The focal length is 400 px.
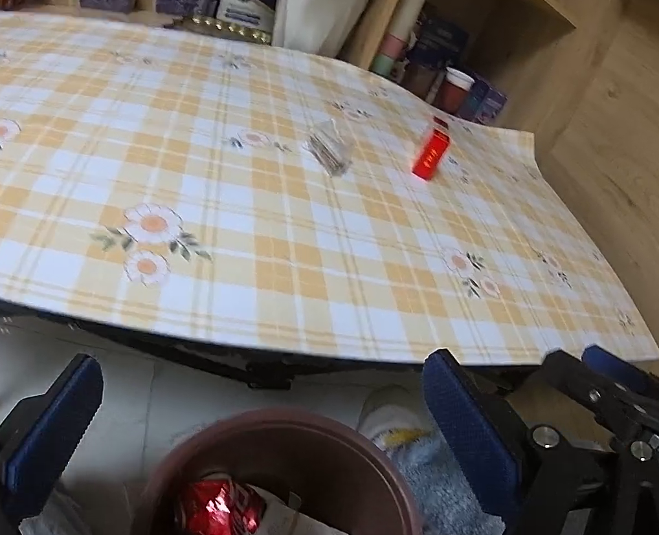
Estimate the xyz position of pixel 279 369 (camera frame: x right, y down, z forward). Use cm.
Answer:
(-5.1, 10.9, 41.1)

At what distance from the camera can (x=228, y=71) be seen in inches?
18.82

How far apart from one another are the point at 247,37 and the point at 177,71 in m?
0.416

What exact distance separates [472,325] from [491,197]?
11.02 inches

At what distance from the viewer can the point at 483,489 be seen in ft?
0.244

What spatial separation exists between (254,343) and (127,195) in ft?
0.457

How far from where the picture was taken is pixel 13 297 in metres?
0.162

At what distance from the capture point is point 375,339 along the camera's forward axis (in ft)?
0.846

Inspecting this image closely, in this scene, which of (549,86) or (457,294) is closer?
(457,294)

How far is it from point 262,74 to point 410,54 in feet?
1.791

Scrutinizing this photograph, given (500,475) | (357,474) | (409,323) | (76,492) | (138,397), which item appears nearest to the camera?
(500,475)

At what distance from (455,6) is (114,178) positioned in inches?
40.87

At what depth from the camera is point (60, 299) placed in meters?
0.176

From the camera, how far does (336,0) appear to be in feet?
1.918

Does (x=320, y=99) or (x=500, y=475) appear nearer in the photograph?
(x=500, y=475)

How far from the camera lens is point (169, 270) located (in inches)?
8.80

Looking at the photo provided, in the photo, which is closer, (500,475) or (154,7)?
(500,475)

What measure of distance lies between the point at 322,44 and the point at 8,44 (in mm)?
538

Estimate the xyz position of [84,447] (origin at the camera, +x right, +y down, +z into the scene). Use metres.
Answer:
(-0.383, 0.306, 0.513)

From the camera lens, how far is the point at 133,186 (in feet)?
0.844

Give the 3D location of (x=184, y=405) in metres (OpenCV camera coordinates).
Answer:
(-0.249, 0.251, 0.649)

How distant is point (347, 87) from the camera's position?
62.5cm

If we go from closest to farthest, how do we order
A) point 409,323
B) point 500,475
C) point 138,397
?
1. point 500,475
2. point 409,323
3. point 138,397
